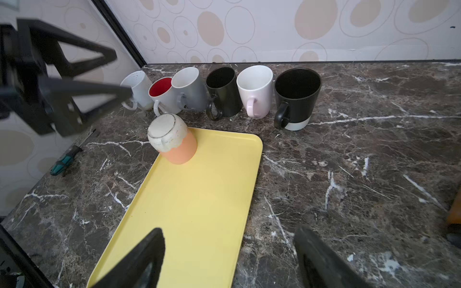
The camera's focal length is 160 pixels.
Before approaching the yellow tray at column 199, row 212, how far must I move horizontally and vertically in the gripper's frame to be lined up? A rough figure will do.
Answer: Left: 6 cm / down: 18 cm.
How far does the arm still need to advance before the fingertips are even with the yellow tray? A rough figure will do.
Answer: 18 cm.
